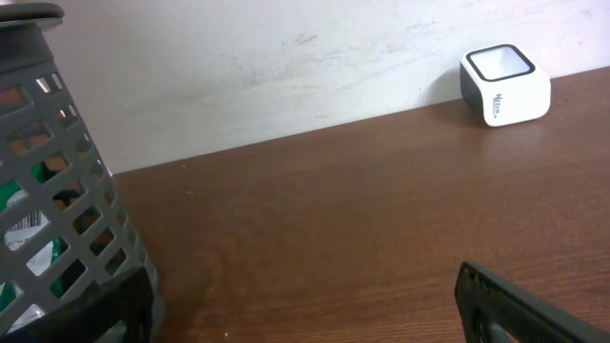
| the barcode strip at (32, 220) L/R of the jaws | Left. |
| fingers to the barcode strip at (32, 220) forward along the gripper's axis | 9.3 centimeters. |
